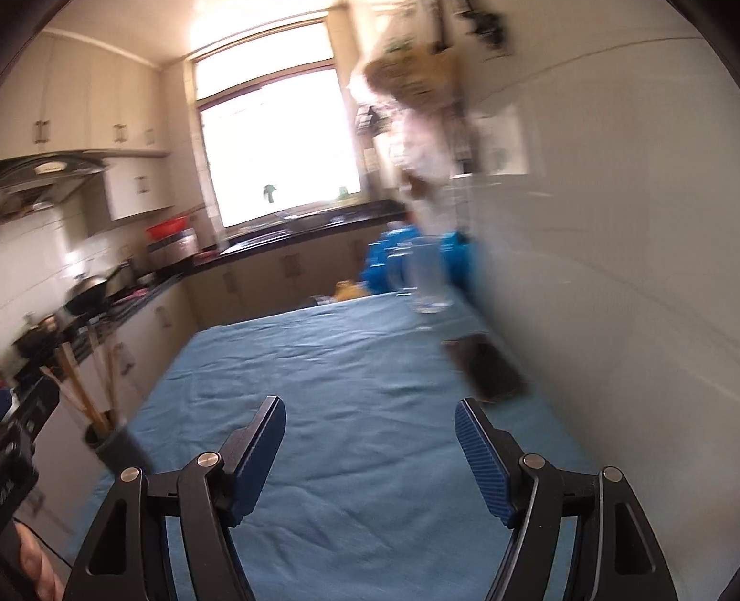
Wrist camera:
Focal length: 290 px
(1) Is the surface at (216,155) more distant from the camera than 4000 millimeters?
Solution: No
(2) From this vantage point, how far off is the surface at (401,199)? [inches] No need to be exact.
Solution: 67
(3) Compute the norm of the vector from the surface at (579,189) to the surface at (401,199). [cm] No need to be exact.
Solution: 146
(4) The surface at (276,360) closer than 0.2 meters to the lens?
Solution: No
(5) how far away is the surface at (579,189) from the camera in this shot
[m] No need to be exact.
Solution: 0.32
